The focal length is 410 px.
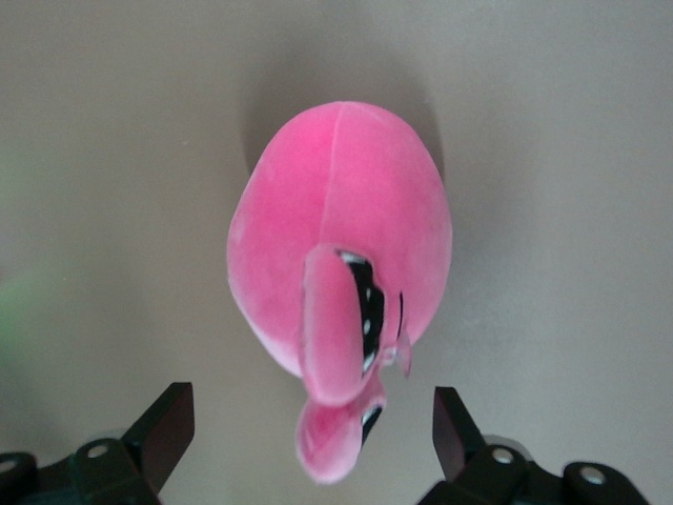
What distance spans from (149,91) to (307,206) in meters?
0.208

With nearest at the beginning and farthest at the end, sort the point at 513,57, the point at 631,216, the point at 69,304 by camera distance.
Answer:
1. the point at 513,57
2. the point at 631,216
3. the point at 69,304

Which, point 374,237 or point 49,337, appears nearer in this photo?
point 374,237

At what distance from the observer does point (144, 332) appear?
18.08 inches

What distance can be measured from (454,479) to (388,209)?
0.454ft

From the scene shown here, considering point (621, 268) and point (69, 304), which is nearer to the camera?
point (621, 268)

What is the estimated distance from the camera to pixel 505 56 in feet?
0.819

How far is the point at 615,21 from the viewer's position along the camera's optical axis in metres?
0.228

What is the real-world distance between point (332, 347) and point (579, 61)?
8.90 inches

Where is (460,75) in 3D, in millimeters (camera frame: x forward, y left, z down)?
(261, -78, -117)

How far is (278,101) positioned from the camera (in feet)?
0.983

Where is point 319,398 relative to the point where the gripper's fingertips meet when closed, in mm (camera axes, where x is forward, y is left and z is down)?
(3, -2, -4)

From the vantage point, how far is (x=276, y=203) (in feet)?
0.714

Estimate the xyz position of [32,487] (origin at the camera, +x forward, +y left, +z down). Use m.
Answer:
(0.097, 0.074, 0.055)

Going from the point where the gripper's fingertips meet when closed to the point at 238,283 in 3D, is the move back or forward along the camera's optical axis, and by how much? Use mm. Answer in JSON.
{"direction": "forward", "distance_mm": 72}

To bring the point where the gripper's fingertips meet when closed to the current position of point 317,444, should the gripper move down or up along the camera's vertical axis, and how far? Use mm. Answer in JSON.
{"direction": "down", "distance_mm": 29}

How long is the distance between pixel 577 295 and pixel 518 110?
14.7 cm

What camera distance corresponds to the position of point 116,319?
46.1 cm

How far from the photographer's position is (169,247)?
0.392 meters

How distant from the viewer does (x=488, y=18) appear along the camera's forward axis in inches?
9.56

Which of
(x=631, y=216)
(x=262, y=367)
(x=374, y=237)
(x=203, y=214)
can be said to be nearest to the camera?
(x=374, y=237)

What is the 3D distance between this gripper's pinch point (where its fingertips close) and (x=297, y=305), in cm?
5.4

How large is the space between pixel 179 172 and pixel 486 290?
10.85 inches

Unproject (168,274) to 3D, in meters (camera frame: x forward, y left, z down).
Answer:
(0.408, 0.171, 0.017)

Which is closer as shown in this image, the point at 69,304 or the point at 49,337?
the point at 69,304

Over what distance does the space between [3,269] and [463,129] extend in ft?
1.727

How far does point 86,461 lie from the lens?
0.100 metres
